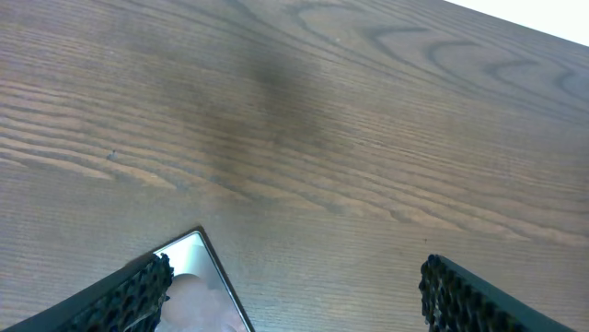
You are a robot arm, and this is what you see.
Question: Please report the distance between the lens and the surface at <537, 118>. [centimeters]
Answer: 45.2 centimeters

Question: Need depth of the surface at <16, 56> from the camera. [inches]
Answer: 11.6 inches

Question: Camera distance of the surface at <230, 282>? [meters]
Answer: 0.295 meters

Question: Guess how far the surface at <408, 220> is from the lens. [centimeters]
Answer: 35.7 centimeters

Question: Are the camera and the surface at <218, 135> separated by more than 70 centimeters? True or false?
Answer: false

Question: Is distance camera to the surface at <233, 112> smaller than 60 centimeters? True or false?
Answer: true

